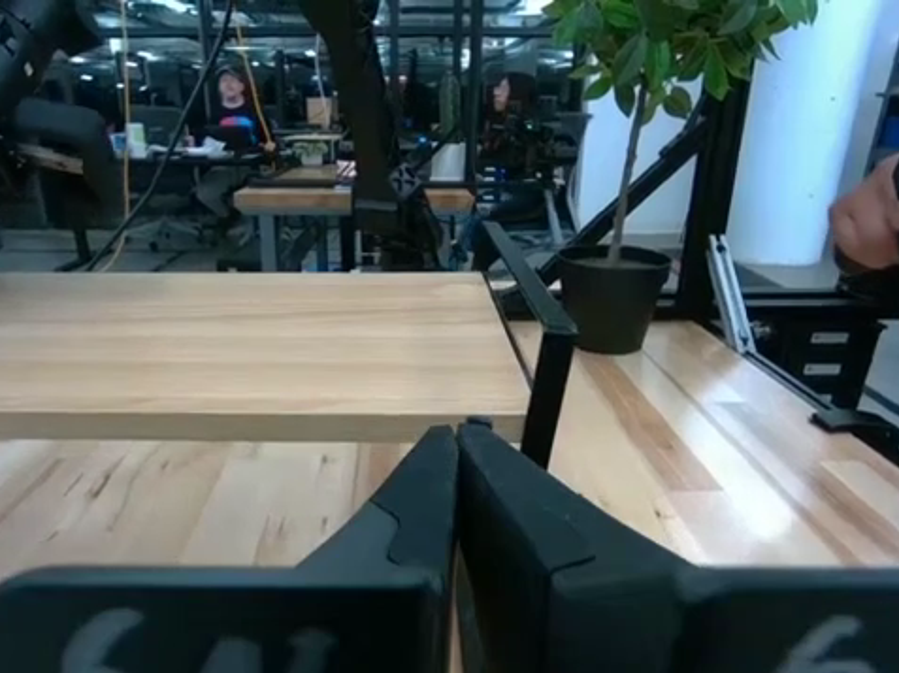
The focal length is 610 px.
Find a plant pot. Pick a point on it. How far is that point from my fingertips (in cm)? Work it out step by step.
Where the fingertips would meet: pixel (461, 452), depth ≈ 11.0 cm
Plant pot: pixel (611, 291), depth ≈ 62.0 cm
Forward = object depth - fingertip depth = 62.0 - 11.0 = 51.0 cm
Right of the fingertips ≈ 20.0 cm
Down from the fingertips ≈ -7.4 cm
Distance = sqrt(forward^2 + right^2 + down^2) = sqrt(51.0^2 + 20.0^2 + (-7.4)^2) = 55.3 cm
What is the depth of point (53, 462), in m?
0.440
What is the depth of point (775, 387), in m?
0.571
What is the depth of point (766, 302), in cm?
66.9
